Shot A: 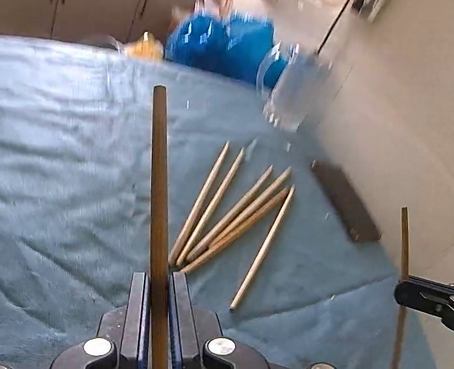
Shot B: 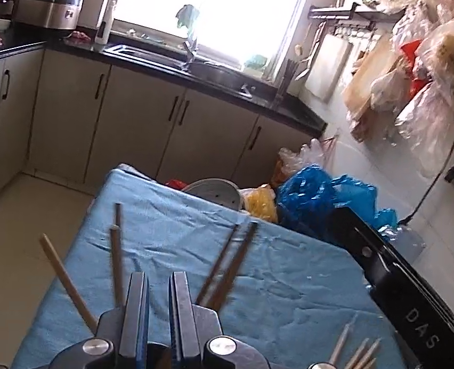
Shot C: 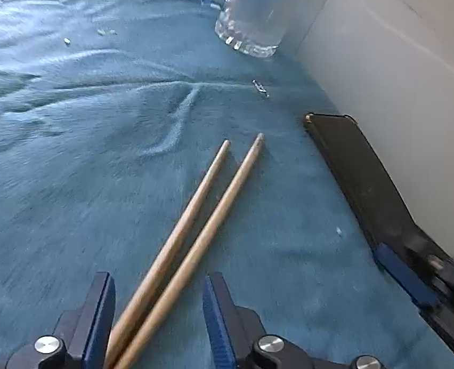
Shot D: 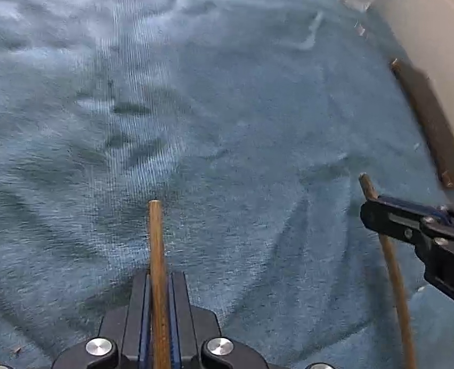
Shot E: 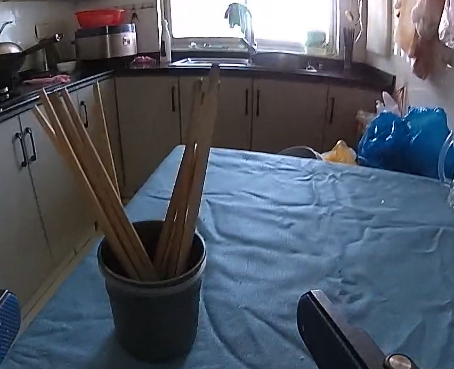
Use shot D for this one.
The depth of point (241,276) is 15.0cm.
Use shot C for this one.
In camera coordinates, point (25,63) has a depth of 20.6cm.
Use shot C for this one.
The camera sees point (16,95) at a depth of 18.6cm.
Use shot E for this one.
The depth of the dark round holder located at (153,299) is 20.8cm.
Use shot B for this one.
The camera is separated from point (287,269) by 59.2cm.
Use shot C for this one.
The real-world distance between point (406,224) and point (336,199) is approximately 8.8cm.
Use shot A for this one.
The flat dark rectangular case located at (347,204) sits 50.8cm from the camera.
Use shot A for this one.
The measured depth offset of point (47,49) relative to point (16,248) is 24.9cm.
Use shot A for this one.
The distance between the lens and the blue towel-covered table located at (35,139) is 31.0cm.
